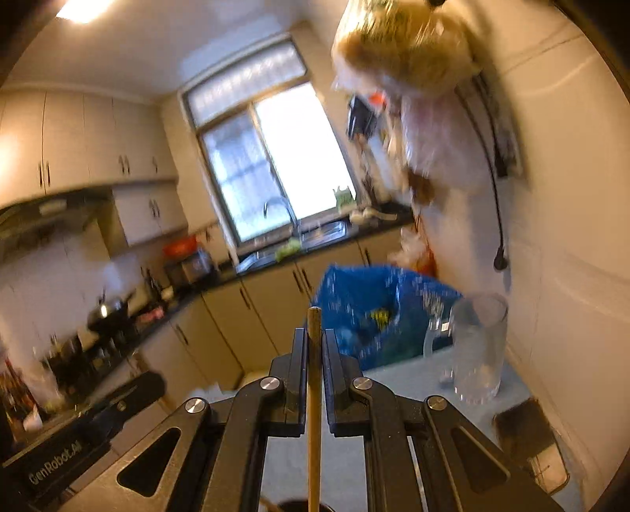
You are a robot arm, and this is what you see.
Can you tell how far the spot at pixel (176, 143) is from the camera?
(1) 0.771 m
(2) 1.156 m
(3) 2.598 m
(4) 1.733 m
(4)
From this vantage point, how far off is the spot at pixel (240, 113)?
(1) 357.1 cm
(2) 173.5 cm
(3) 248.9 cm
(2)
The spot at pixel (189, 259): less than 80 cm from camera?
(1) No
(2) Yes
(1)
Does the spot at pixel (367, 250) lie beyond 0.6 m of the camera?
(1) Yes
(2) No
(1)
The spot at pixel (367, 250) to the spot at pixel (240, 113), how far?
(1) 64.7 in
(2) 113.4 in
(1)
